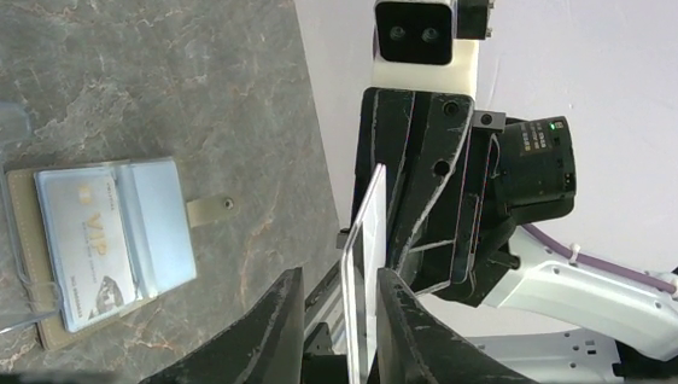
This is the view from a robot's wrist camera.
**Is the spot at (x=626, y=324) more in the foreground than the spot at (x=305, y=17)?**
Yes.

**How far is the spot at (x=532, y=58) beyond the spot at (x=419, y=162) as seen from the camera? Answer in a sentence.**
Along the depth axis, the spot at (x=532, y=58) lies beyond the spot at (x=419, y=162) by 46.8 centimeters.

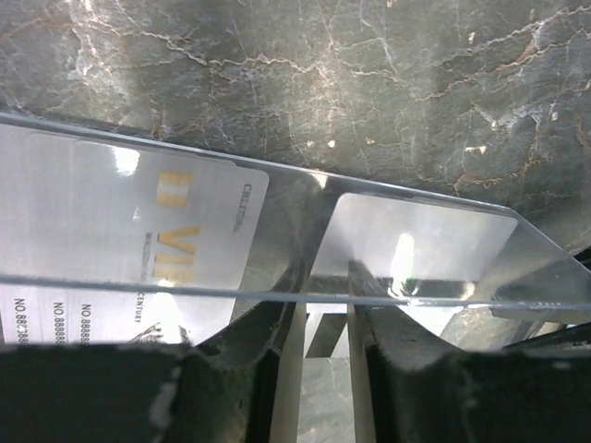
**Is the spot at (x=206, y=131) more in the foreground than the spot at (x=537, y=119)?**
Yes.

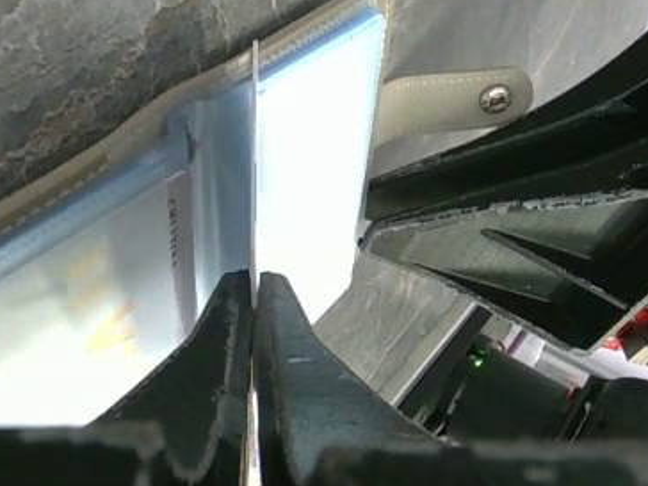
**Is the spot at (x=371, y=312) more in the foreground than the spot at (x=70, y=45)?**
No.

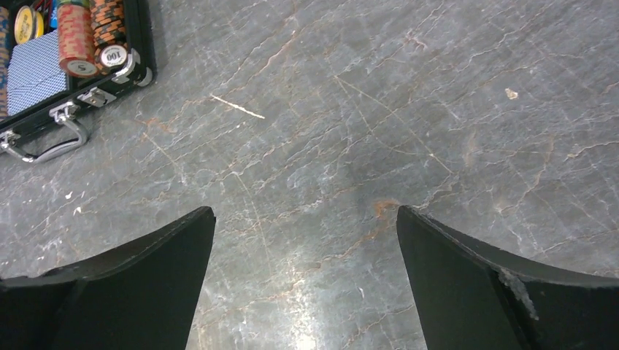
**Is the spot at (x=534, y=244) more in the foreground than the spot at (x=55, y=65)?**
Yes.

